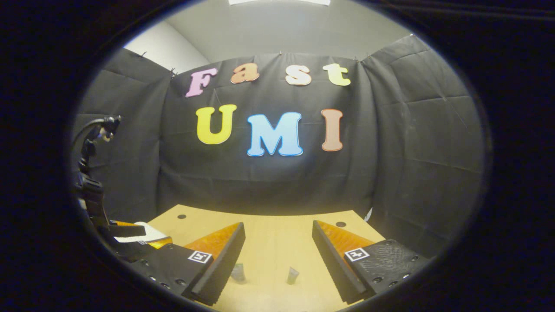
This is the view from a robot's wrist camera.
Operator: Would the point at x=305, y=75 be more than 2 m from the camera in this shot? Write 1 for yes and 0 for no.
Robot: 0
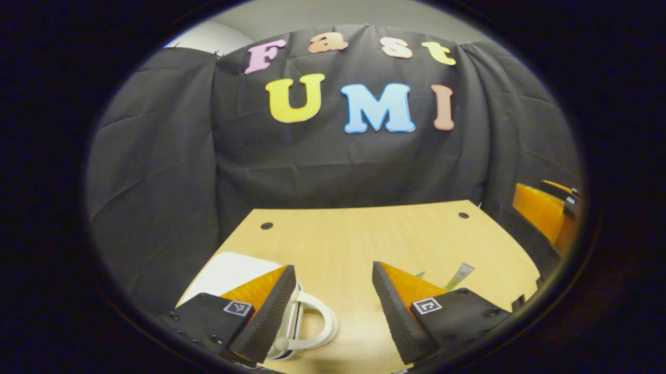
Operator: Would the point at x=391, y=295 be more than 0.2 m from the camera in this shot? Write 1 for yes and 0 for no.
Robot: 0
